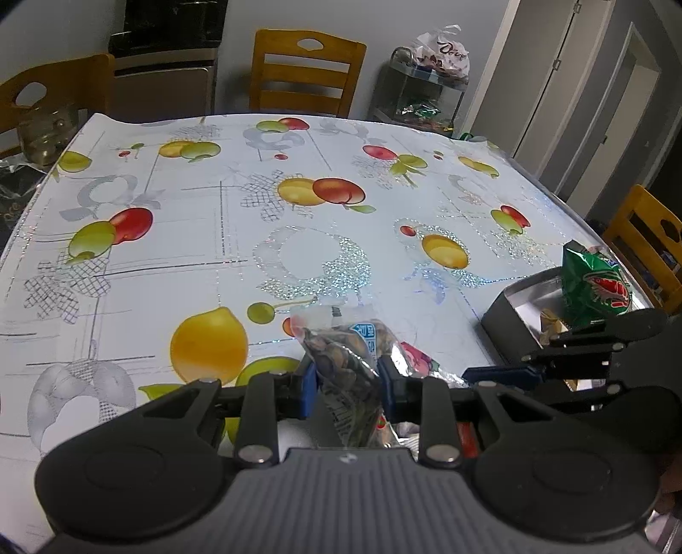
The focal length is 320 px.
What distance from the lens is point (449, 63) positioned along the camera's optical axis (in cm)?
103.7

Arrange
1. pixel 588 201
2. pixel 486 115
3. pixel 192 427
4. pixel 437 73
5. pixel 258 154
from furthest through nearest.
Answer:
1. pixel 588 201
2. pixel 486 115
3. pixel 437 73
4. pixel 258 154
5. pixel 192 427

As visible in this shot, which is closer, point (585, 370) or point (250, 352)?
point (585, 370)

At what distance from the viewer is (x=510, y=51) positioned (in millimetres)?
1813

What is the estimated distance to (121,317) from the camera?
18.8cm

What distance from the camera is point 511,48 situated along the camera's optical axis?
5.853ft

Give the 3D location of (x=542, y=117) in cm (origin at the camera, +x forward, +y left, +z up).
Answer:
(182.4, -151.7, 122.6)

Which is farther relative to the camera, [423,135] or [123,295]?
[423,135]

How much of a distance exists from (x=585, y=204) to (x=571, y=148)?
3.382 feet

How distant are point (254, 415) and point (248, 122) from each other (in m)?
0.499

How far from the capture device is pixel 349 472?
5.3 cm

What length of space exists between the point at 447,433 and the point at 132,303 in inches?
8.83

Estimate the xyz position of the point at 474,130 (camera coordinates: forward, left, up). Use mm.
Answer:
(2432, -1180, 1311)

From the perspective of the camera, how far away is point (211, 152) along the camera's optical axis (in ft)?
1.219

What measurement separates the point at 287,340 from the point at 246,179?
0.699 feet

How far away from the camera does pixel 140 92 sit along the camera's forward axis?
0.701 meters

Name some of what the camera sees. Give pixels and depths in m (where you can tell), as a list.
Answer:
- fruit-print cloth (298, 204): 0.323 m
- wire rack (422, 98)

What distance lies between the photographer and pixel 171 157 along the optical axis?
1.138 ft
